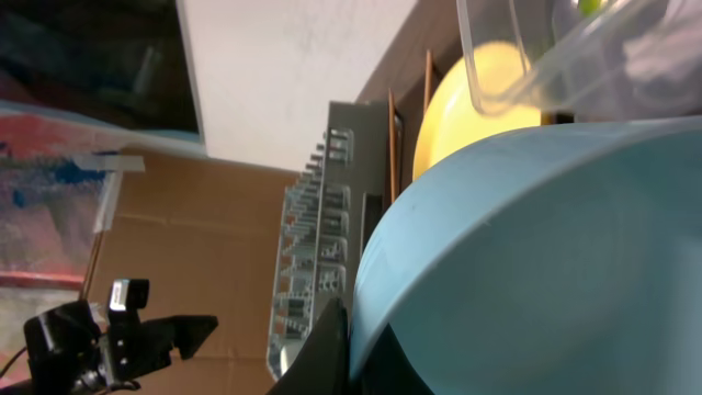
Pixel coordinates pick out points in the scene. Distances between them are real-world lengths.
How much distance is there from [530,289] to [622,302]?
0.028 meters

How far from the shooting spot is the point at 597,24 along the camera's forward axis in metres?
0.124

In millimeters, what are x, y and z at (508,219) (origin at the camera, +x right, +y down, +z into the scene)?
(43, 6, 95)

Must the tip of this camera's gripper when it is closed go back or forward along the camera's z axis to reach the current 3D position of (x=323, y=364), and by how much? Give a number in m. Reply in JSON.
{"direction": "back", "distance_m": 0.035}

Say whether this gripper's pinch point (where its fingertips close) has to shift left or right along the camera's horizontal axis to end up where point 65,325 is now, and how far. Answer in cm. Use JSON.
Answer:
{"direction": "left", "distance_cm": 36.8}

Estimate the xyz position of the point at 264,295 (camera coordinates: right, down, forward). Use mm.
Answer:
(-254, 306, 1090)

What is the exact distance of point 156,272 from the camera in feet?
3.352

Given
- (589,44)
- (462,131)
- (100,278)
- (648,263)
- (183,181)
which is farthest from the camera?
(183,181)

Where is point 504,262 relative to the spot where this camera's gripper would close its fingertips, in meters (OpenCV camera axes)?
(0.045, -0.016, 0.006)

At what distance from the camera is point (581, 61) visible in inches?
5.51

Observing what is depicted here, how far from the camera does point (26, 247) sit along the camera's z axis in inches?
37.89

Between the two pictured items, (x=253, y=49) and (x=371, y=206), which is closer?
(x=371, y=206)

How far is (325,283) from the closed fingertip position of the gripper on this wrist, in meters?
0.409

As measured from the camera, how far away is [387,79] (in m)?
0.608

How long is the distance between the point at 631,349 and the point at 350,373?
9.5 centimetres

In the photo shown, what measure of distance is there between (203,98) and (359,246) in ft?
1.880

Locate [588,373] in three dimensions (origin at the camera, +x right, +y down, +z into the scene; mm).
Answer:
(76, 56, 111)

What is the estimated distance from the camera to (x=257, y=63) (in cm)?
70.7

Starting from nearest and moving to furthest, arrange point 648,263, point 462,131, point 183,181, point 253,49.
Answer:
point 648,263
point 462,131
point 253,49
point 183,181

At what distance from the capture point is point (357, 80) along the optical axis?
733 mm

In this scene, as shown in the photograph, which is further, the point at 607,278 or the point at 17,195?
the point at 17,195

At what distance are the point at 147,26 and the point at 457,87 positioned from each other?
63.0 centimetres

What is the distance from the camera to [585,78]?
0.154 metres

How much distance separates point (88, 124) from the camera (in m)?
1.073

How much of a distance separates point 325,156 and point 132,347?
1.144 feet

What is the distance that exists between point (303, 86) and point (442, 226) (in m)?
0.753

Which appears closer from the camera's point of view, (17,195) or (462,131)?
(462,131)
